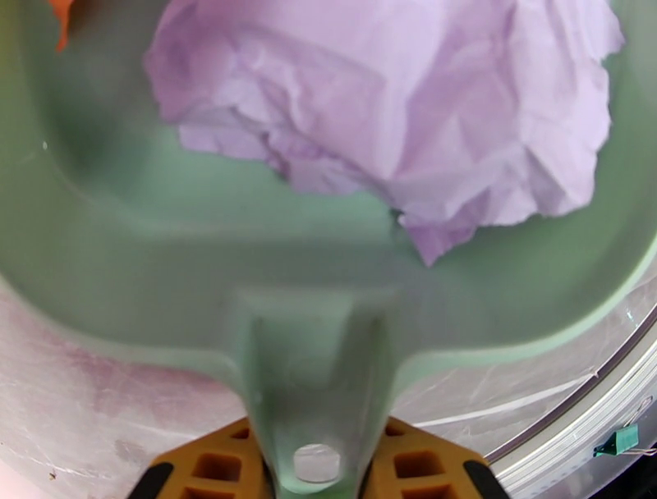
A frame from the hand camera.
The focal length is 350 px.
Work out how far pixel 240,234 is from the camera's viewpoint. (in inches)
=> 2.8
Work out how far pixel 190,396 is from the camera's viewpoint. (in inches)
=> 4.1
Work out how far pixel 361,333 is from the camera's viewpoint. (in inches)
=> 2.6
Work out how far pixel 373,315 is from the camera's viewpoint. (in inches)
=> 2.5
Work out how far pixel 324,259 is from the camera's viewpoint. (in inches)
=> 2.7
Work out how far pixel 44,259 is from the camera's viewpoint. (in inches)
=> 2.2
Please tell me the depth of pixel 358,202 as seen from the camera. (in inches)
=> 2.7
